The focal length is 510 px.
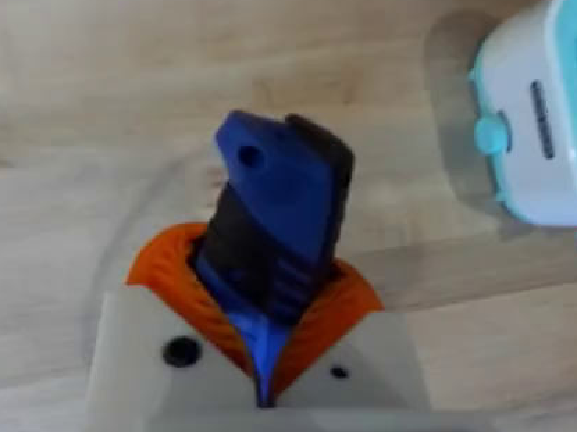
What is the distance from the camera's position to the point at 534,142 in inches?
11.87

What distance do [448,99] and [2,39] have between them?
0.30m

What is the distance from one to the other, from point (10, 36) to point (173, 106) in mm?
109

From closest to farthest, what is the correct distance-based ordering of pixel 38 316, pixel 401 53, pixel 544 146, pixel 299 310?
pixel 299 310, pixel 544 146, pixel 38 316, pixel 401 53

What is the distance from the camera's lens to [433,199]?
0.36 metres

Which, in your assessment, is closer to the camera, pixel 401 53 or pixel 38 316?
pixel 38 316

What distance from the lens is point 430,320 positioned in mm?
362

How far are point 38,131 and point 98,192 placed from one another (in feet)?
0.18

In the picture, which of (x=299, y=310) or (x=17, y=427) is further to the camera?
(x=17, y=427)

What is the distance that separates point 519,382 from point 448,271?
97 millimetres

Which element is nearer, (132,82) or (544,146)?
(544,146)

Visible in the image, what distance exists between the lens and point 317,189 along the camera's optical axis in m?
0.14

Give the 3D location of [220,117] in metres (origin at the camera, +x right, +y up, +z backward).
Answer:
(-0.045, 0.065, -0.335)

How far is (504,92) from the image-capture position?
0.32 m

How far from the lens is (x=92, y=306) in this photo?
0.33 metres

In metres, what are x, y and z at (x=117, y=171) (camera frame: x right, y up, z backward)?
(-0.112, 0.029, -0.326)

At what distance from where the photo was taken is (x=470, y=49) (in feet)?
1.18

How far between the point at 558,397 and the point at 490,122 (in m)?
0.21

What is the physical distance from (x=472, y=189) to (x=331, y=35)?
0.474 feet

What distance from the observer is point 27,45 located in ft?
1.03

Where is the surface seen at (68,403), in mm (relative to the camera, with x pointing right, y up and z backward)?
(-143, -123, -322)

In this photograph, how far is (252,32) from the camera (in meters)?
0.34

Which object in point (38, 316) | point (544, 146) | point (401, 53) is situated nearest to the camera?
point (544, 146)
